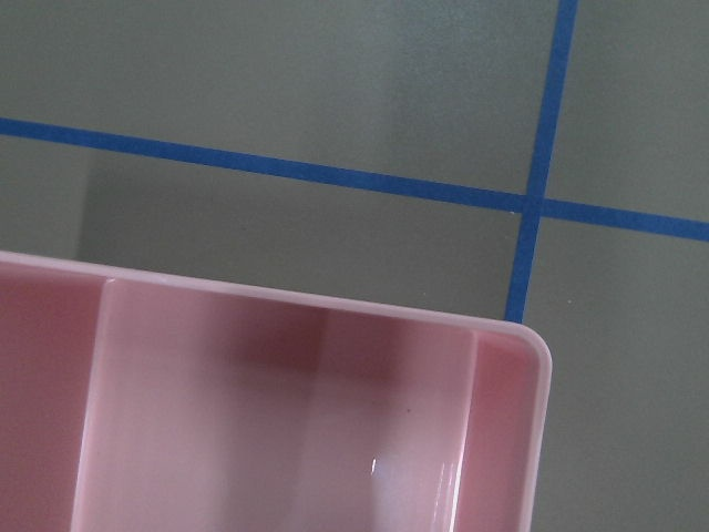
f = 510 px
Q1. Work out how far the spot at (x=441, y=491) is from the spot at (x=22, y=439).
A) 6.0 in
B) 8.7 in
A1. B

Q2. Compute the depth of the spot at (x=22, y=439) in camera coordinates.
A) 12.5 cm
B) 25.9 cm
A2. B

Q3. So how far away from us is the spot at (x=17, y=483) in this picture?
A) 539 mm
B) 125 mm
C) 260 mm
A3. C

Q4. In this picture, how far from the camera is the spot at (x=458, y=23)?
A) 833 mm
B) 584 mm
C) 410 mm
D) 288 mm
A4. D

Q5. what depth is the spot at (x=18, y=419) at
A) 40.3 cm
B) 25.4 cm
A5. B

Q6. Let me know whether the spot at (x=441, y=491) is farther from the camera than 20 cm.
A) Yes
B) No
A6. A

